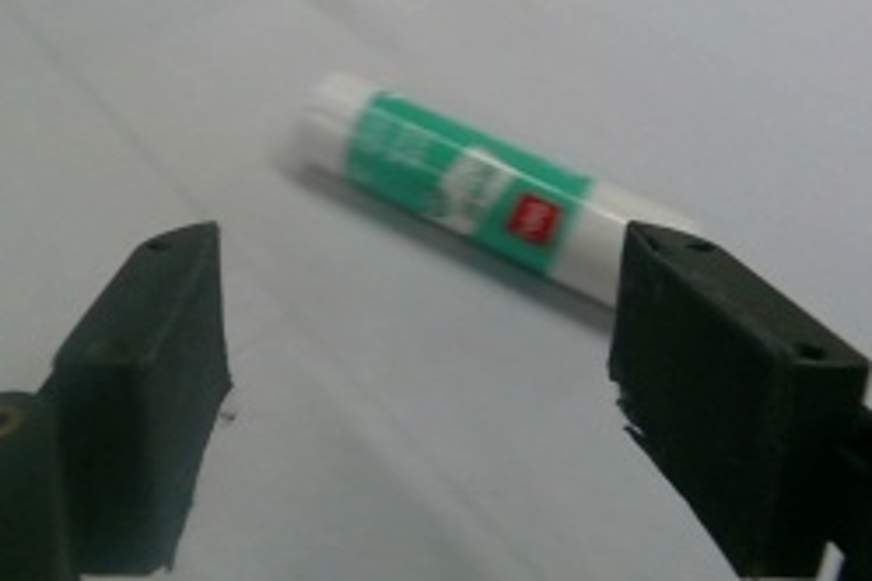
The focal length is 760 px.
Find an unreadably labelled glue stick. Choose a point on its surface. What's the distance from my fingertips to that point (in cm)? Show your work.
Where the fingertips would meet: pixel (412, 281), depth: about 11.2 cm
Unreadably labelled glue stick: pixel (527, 208), depth: about 17.4 cm
Ahead = object depth - fingertip depth = 17.4 - 11.2 = 6.2 cm
Right of the fingertips: about 3.1 cm
Down from the fingertips: about -1.3 cm
Straight-line distance = sqrt(ahead^2 + right^2 + down^2) = sqrt(6.2^2 + 3.1^2 + (-1.3)^2) = 7.1 cm
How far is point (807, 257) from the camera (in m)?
0.201
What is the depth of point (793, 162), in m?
0.223
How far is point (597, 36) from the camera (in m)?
0.255
